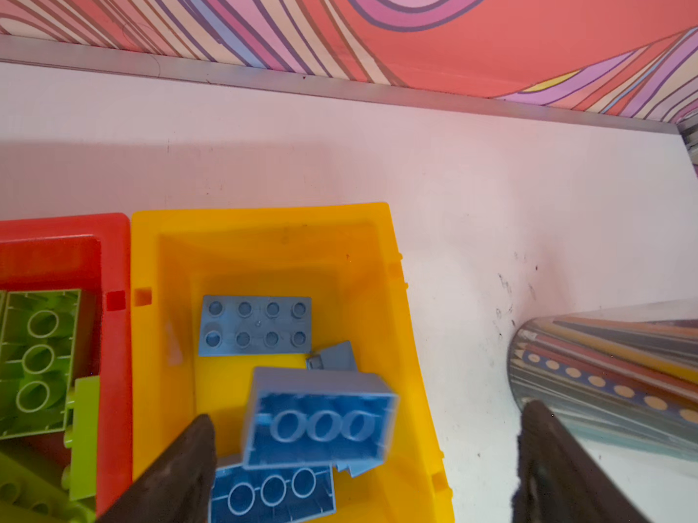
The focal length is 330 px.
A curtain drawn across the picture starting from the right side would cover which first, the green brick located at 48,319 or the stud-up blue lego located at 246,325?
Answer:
the stud-up blue lego
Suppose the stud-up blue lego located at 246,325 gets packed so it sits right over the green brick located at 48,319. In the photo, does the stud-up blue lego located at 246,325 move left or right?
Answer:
left
